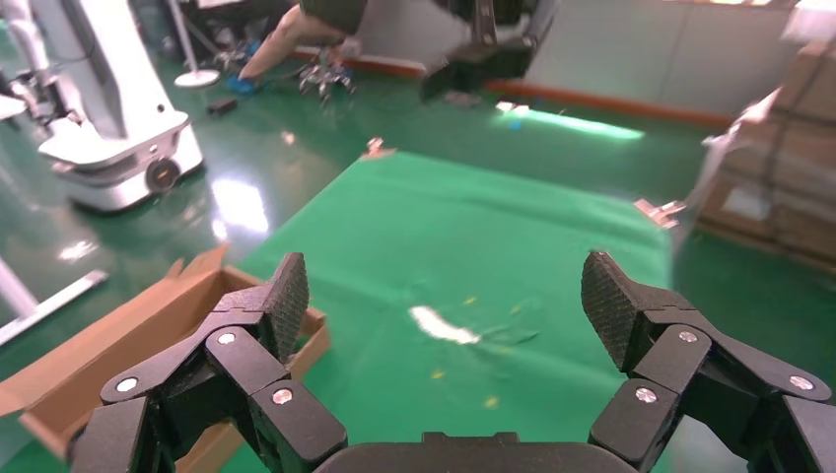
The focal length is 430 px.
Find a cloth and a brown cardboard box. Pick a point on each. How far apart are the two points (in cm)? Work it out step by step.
Cloth: at (462, 240), depth ~ 65.4 cm
Brown cardboard box: at (816, 107), depth ~ 139.5 cm
Offset in the image plane ~ 131.1 cm
Depth offset = 139.5 - 65.4 = 74.1 cm
Total distance = sqrt(offset in the image plane**2 + depth offset**2) = sqrt(131.1**2 + 74.1**2) = 150.6 cm
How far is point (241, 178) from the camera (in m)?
2.282
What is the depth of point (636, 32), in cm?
251.0
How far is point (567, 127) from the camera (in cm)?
262.2
